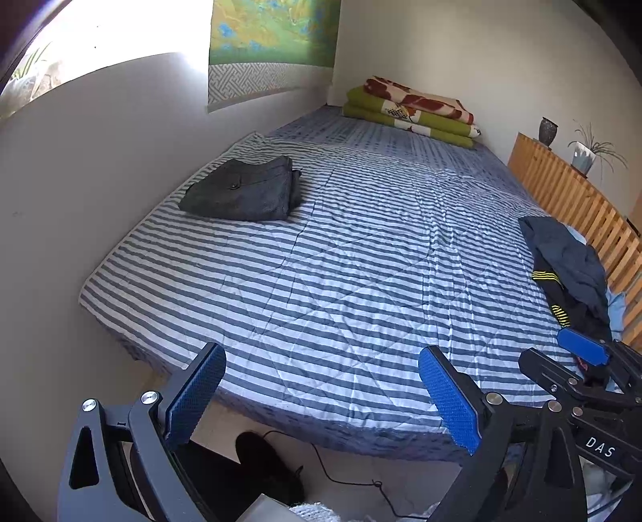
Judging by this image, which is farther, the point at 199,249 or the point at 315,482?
the point at 315,482

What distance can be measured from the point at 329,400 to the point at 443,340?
0.22 meters

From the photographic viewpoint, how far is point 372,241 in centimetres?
55.1

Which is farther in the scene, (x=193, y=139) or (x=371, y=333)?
(x=193, y=139)

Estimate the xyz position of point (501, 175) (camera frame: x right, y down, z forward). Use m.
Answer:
(1.054, -0.585, 1.076)

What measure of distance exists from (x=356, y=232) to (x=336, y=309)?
225 mm

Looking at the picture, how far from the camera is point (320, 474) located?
71.2 centimetres

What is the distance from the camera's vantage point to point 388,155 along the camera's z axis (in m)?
0.99

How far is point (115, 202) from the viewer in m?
0.46

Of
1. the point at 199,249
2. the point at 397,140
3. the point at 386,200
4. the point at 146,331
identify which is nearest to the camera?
the point at 146,331

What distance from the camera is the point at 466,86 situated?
125.5 cm

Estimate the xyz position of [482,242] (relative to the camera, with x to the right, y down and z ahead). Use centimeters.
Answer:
(45.2, -9.3, 58.7)

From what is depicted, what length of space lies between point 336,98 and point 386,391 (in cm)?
221.4

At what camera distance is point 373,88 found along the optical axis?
1.33 meters

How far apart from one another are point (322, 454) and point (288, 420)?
0.66 metres

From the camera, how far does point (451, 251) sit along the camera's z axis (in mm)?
547

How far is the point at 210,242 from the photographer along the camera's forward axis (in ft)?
1.73

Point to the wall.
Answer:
(80, 181)
